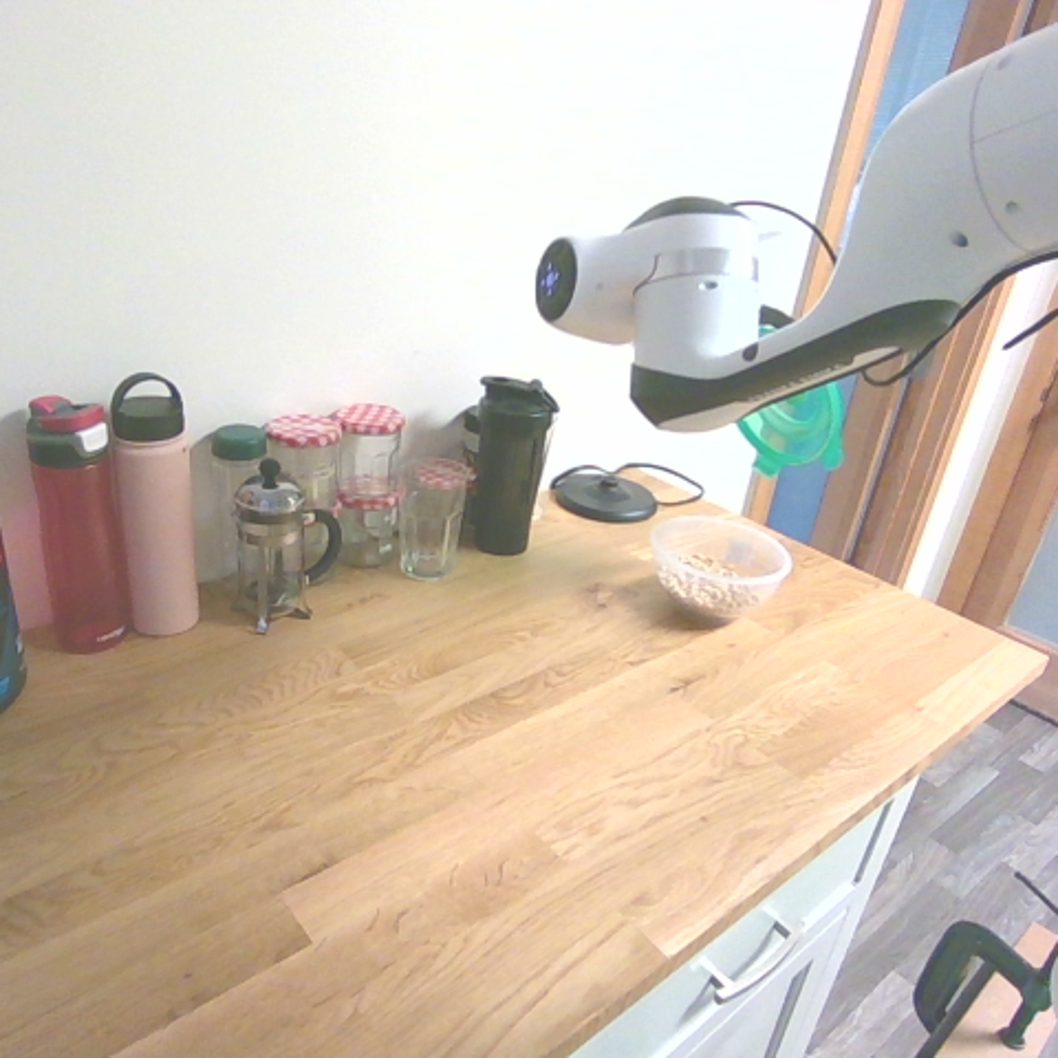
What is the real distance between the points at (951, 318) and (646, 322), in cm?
21.6
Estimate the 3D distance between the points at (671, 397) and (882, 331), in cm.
16.5
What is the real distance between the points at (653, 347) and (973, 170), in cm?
25.5
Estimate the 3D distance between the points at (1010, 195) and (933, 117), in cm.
6.2
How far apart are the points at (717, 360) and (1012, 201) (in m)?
0.22
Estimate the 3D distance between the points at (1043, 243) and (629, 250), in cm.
29.0
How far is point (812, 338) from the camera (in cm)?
55.5
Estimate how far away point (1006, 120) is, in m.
0.42
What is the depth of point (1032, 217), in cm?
43.3
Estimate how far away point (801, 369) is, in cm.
57.0
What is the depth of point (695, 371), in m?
0.65
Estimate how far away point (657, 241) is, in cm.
66.4
